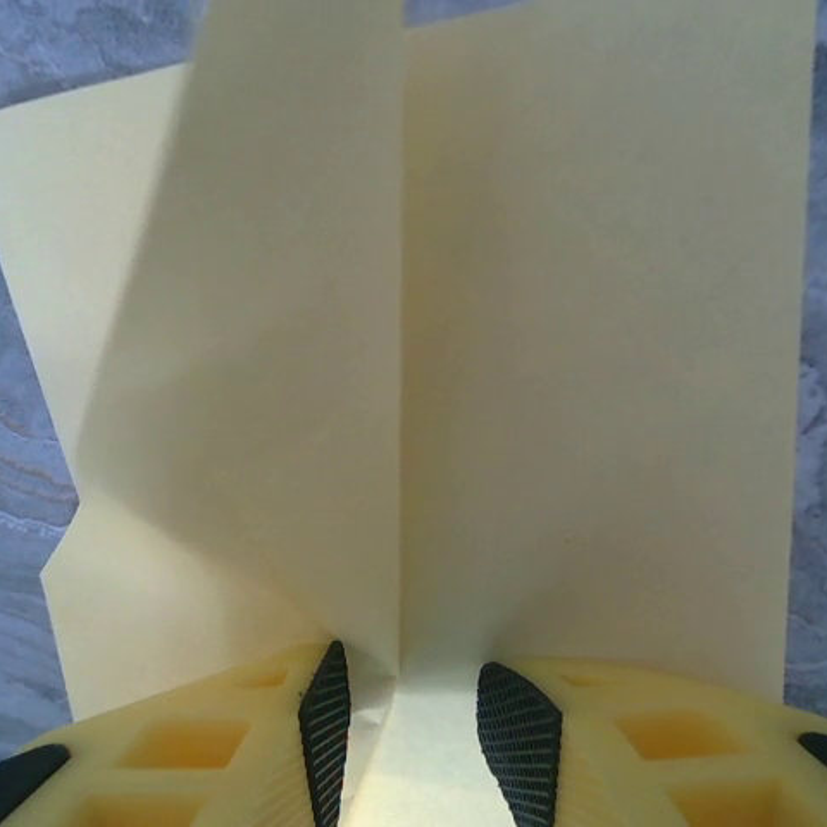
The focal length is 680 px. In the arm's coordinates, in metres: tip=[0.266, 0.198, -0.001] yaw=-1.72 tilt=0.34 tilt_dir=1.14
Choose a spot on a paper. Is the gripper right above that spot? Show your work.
Paper: pixel (596, 345)
Spot straight below the gripper: (433, 668)
Error right in the picture ≈ 0.020 m
Error up in the picture ≈ 0.048 m
Picture right, in the arm's axes = (cos(yaw), sin(yaw)) = (cos(-1.72), sin(-1.72)) = (-0.149, -0.989)
Picture up, in the arm's axes = (-sin(yaw), cos(yaw)) = (0.989, -0.149)
Move = error right × picture right + error up × picture up = 0.020 × (-0.149, -0.989) + 0.048 × (0.989, -0.149) = (0.044, -0.027) m
Target = tip + move = (0.266, 0.198) + (0.044, -0.027) = (0.310, 0.171) m
Length of the move = √(0.044² + (-0.027)²) = 0.052 m
Lined up (within 0.02 m)? 0.052 ≥ 0.02, so no
